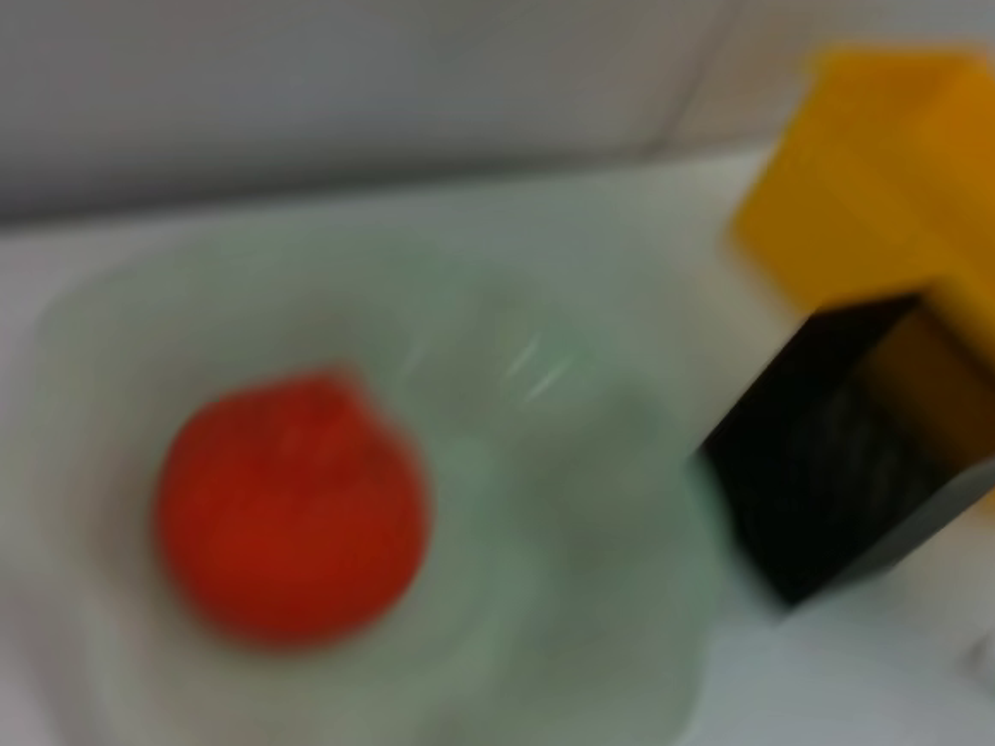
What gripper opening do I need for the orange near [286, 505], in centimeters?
7.6 centimeters
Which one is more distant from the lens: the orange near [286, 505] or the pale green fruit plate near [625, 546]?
the pale green fruit plate
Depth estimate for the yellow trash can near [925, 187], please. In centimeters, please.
45.6 centimeters
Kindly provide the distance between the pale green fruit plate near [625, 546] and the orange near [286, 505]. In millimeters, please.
130 millimeters
